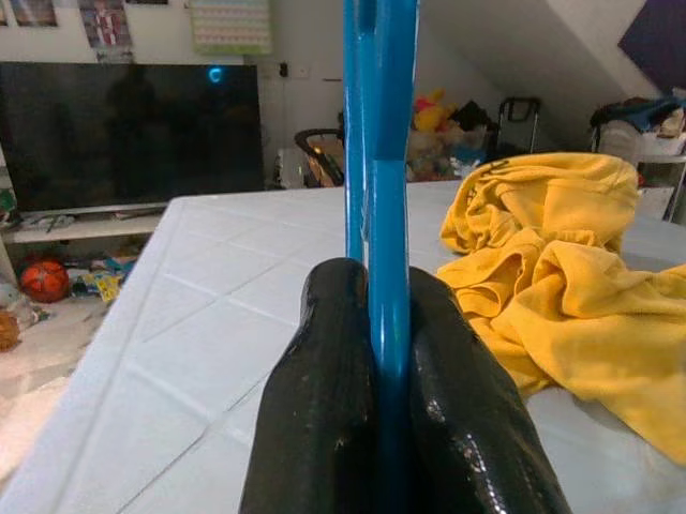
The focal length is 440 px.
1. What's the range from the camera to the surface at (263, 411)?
about 6.1 cm
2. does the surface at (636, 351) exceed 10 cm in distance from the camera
yes
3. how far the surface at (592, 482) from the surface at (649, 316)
about 11.3 cm
